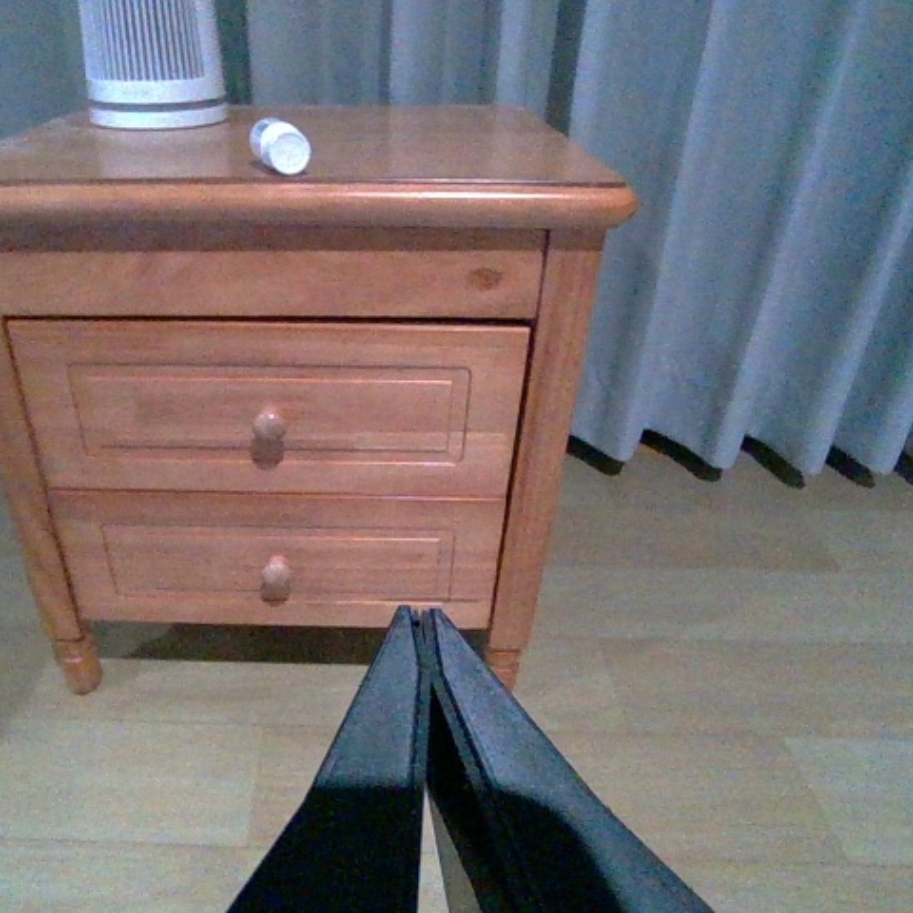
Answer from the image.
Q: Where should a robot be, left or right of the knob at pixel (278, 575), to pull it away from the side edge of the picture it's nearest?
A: Right
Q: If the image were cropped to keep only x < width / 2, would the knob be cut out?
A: No
